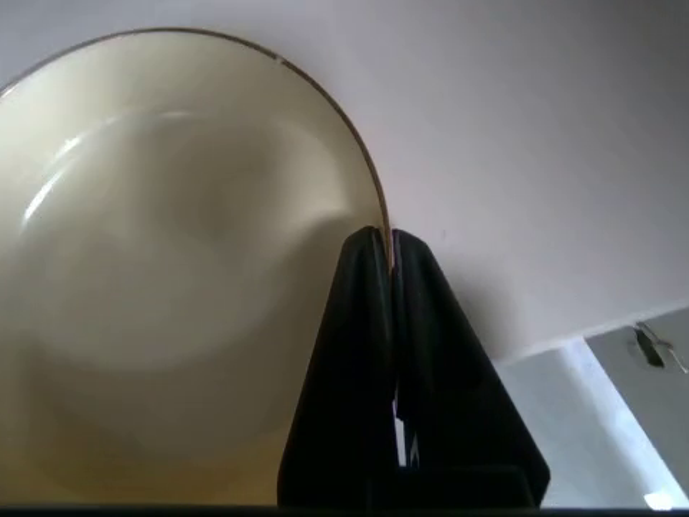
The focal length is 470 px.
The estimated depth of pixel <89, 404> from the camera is 15.4 centimeters.
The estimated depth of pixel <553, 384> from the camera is 46.0 centimeters.
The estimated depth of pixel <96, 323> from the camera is 16.1 centimeters.
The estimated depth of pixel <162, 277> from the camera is 16.3 centimeters.
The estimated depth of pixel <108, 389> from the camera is 15.6 centimeters.
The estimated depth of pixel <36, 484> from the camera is 13.7 centimeters.
